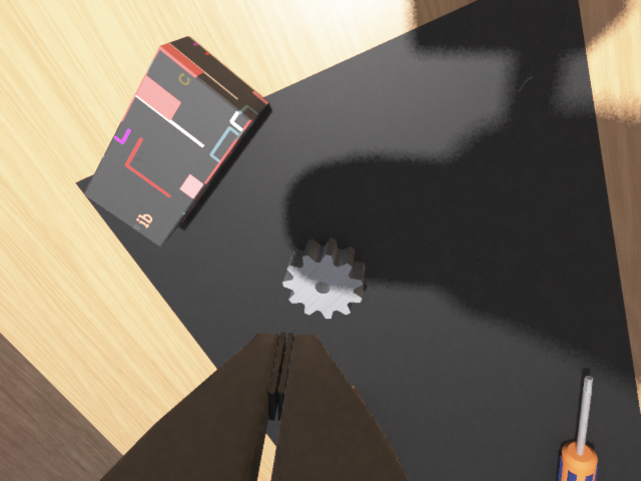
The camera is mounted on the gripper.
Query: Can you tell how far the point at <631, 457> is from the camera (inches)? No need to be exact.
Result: 12 in, roughly.
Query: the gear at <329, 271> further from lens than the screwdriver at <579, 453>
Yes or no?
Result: No
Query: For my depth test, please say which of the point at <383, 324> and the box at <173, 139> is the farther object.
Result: The point at <383, 324> is more distant.
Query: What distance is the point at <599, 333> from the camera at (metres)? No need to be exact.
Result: Roughly 0.24 m from the viewpoint.
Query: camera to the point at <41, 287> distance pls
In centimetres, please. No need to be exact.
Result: About 30 cm from the camera.
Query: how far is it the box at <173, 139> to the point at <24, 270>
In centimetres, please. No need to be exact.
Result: Estimated: 18 cm.
